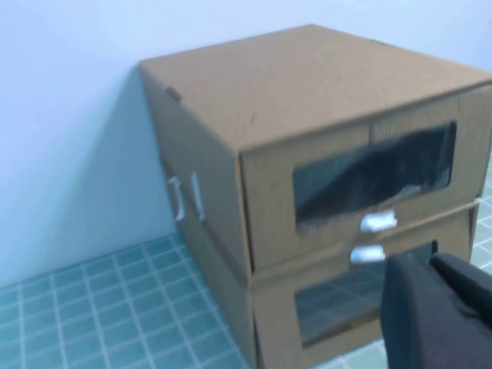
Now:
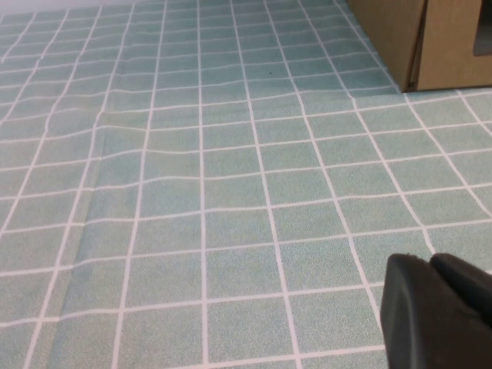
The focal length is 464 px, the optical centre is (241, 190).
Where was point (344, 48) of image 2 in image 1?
[199, 326]
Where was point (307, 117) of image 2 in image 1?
out of view
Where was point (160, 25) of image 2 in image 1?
[18, 325]
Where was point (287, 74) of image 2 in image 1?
out of view
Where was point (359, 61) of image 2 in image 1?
[214, 344]
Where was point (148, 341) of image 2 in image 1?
out of view
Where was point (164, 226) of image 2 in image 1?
out of view
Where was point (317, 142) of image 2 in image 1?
out of view
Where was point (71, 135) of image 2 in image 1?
out of view
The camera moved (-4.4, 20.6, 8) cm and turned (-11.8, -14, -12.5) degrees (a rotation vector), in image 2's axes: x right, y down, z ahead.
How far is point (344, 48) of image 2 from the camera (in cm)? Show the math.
Same point in image 1: (199, 326)
Lens distortion: small
Without the rotation = (199, 326) rotated by (11.8, 14, 12.5) degrees = (295, 228)
Parallax in y = 228 − 48 = 180 px
Pixels from centre = 228 − 190 = 38 px
Depth = (focal length × move down − pixels from centre × move ahead) / parallax = (464 × 20.6 − 38 × 8) / 180 = (9558.4 − 304) / 180 = 9254.4 / 180 = 51.4 cm
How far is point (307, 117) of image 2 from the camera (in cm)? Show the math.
Same point in image 1: out of view, so can't triangulate
Estimated depth ≈ 41.8 cm
